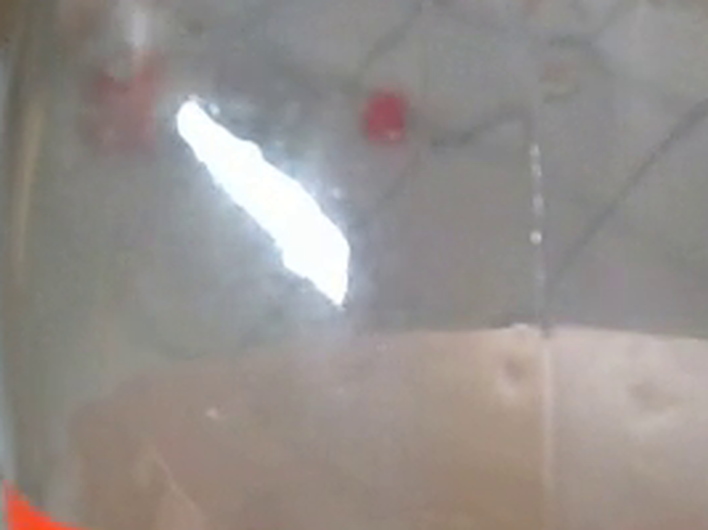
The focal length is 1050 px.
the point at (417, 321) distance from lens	2.0 inches
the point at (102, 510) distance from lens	2.2 inches
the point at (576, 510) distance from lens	1.9 inches
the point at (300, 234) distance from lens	2.1 inches
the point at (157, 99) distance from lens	2.4 inches
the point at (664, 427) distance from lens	2.0 inches
